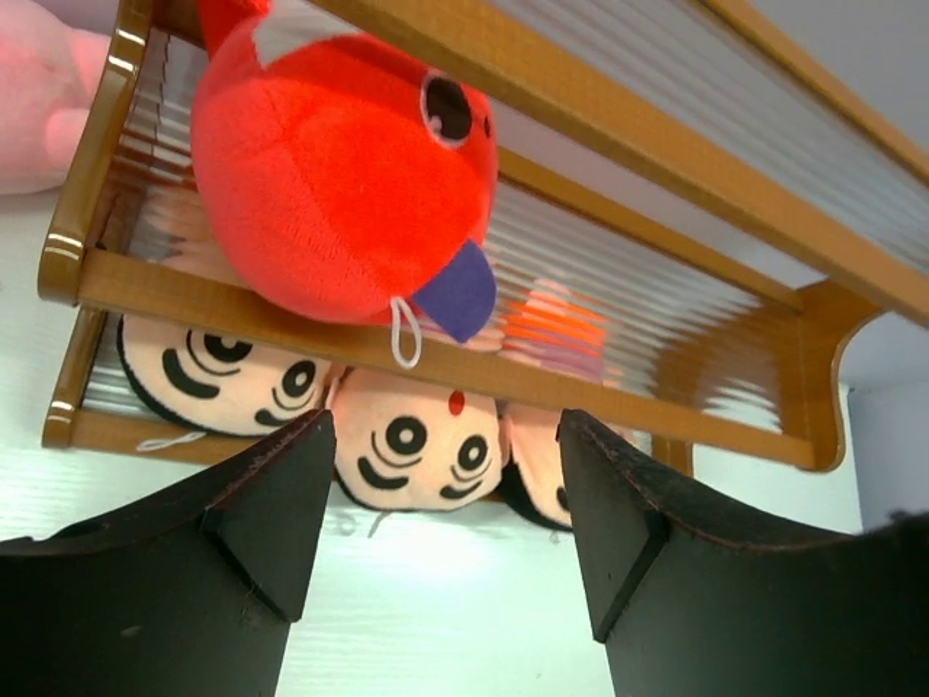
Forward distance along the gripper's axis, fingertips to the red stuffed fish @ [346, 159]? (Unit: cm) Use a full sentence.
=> Projected onto the approach axis, the distance from the fingertips to the red stuffed fish @ [346, 159] comes to 6.1 centimeters.
